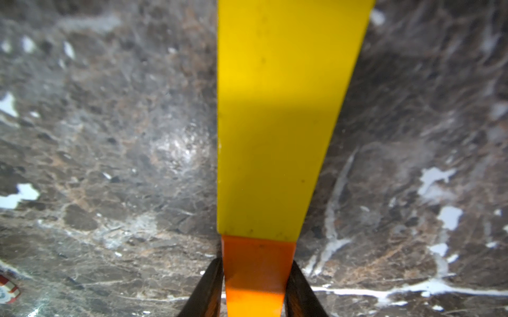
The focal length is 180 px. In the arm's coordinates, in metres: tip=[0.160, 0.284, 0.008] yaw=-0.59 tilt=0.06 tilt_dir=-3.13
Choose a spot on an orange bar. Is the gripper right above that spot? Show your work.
Orange bar: at (258, 261)
Going straight down, the gripper lands at: (252, 264)
Gap right in the image ≈ 0.003 m
Gap up in the image ≈ 0.022 m
Image right, in the arm's axes = (cos(yaw), sin(yaw)) = (cos(-0.59), sin(-0.59)) = (0.831, -0.556)
Image up, in the arm's axes = (-sin(yaw), cos(yaw)) = (0.556, 0.831)
Move = gap right * image right + gap up * image up = 0.003 * (0.831, -0.556) + 0.022 * (0.556, 0.831) = (0.015, 0.017) m
New position = tip + move = (0.160, 0.284) + (0.015, 0.017) = (0.175, 0.301) m
Distance to move = sqrt(0.015^2 + 0.017^2) = 0.023 m
Lined up (within 0.02 m)? 0.023 >= 0.02, so no
